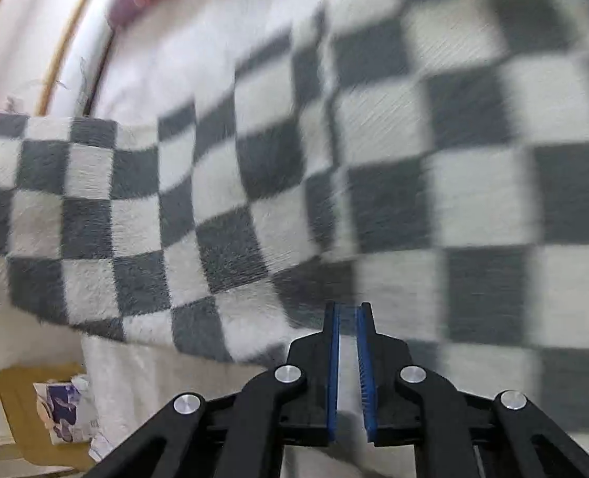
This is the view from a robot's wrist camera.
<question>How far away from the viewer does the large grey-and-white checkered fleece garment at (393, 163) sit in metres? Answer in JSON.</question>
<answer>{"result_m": 0.172}</answer>
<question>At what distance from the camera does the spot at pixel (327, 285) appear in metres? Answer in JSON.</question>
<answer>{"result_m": 0.198}</answer>
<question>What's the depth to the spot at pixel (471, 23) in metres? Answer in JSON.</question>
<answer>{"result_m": 0.139}</answer>
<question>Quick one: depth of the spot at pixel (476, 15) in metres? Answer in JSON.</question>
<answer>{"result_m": 0.136}</answer>
